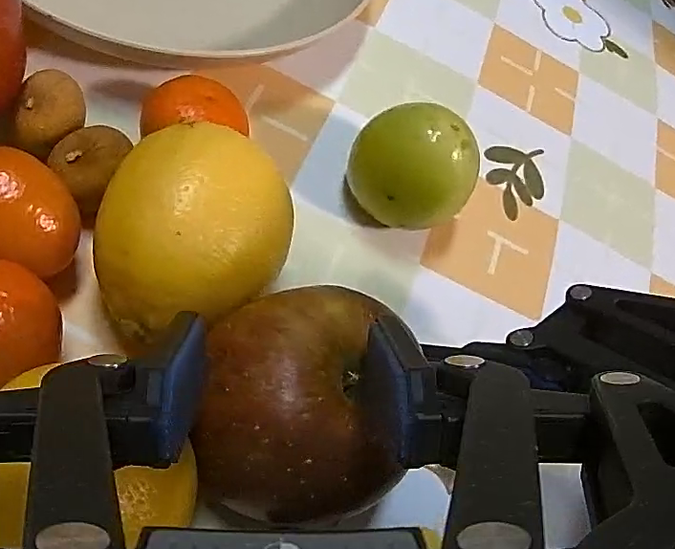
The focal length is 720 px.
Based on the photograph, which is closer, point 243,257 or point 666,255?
point 243,257

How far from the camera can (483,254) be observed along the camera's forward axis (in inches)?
10.99

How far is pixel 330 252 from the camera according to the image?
0.251 metres

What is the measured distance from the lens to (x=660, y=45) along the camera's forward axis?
0.419 m

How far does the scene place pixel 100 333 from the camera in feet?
0.676

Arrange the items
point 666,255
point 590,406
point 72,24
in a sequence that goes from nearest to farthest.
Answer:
point 590,406 < point 72,24 < point 666,255

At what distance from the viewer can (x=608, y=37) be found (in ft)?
1.298

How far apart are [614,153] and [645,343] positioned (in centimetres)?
17.6

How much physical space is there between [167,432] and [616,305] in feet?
0.487

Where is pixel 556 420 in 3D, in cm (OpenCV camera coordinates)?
(3.3, 2.3, 10.3)

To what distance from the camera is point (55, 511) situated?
69mm

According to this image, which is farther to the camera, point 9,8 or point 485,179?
point 485,179

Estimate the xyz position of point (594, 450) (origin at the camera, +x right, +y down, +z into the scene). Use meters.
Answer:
(0.036, 0.026, 0.094)

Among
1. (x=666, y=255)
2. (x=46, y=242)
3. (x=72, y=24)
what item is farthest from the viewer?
(x=666, y=255)

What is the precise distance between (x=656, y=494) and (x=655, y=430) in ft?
0.078

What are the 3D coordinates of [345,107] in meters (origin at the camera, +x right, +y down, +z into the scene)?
(0.004, -0.068, 0.286)

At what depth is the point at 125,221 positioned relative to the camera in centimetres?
17.6

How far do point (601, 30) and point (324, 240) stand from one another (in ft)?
0.844

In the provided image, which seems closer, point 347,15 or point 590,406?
point 590,406

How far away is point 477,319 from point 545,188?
3.25 inches

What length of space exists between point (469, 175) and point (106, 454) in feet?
0.626

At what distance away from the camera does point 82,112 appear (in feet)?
0.712

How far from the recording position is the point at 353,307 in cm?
16.9
